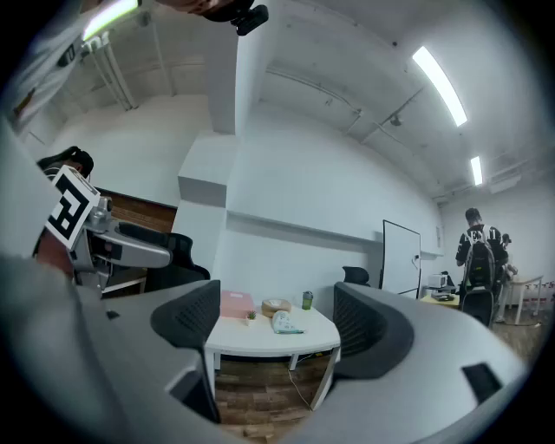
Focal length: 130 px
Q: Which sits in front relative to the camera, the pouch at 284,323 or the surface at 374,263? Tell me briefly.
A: The pouch at 284,323.
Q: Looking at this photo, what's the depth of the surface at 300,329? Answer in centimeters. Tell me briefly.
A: Depth: 63.4 cm.
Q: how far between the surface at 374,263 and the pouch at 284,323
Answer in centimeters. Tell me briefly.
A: Approximately 148.7 cm.
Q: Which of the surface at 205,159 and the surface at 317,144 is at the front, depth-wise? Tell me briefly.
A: The surface at 205,159 is nearer the lens.
